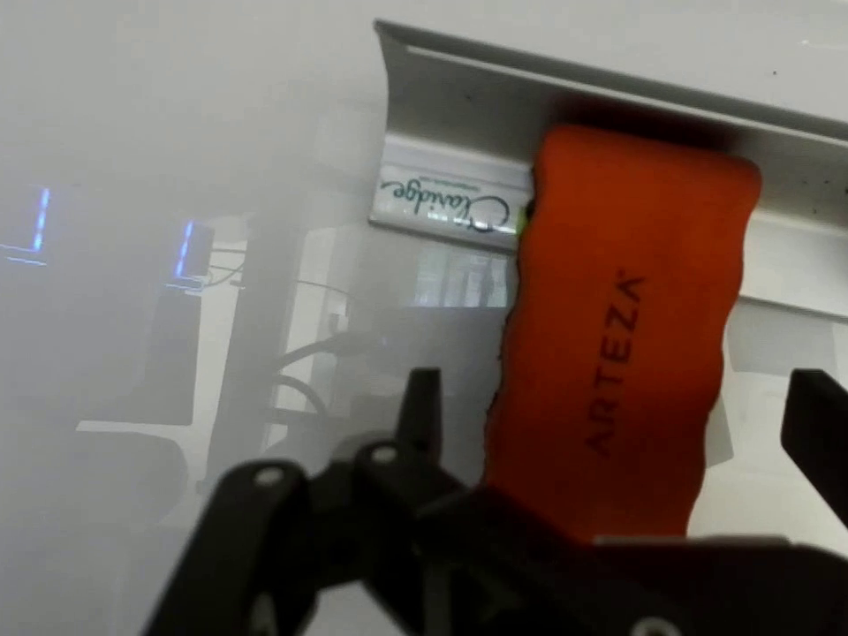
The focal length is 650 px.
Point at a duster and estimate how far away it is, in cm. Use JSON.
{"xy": [625, 266], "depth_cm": 14.8}
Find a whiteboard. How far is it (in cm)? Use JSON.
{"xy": [52, 371], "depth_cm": 19.5}
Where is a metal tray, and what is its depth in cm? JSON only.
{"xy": [466, 109], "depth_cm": 16.2}
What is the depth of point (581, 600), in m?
0.07
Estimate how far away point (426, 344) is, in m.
0.20
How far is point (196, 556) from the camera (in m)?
0.09
